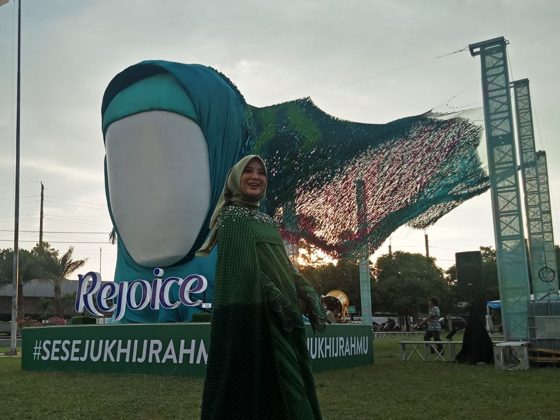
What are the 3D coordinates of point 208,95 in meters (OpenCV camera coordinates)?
(-1.47, -2.33, 11.42)

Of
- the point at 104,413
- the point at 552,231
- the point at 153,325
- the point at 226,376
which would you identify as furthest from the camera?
the point at 552,231

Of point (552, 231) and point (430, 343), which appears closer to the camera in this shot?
point (430, 343)

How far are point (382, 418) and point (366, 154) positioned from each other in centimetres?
1003

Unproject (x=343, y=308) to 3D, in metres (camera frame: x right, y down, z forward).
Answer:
(2.96, 4.62, 26.31)

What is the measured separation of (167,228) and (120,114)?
269 centimetres

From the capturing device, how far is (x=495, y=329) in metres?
33.5

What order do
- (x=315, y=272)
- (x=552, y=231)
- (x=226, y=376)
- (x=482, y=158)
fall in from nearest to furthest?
(x=226, y=376) < (x=482, y=158) < (x=552, y=231) < (x=315, y=272)

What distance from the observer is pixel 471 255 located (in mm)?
13291

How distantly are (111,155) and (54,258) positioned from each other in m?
24.9

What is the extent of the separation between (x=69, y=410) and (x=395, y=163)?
36.1 feet

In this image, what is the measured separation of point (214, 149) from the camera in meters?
11.4

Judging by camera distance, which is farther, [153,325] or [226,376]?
[153,325]

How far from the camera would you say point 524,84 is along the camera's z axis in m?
18.1

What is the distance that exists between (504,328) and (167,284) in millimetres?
7063

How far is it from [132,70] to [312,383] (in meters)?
10.3

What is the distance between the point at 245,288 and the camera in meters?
2.72

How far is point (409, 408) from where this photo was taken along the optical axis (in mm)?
5811

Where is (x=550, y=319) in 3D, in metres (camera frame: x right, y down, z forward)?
(5.17, 2.09, 10.87)

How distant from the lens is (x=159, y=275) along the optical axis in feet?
36.0

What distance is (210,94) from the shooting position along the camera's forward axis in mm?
11454

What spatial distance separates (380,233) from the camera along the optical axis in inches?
695

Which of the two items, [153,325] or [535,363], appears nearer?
[153,325]
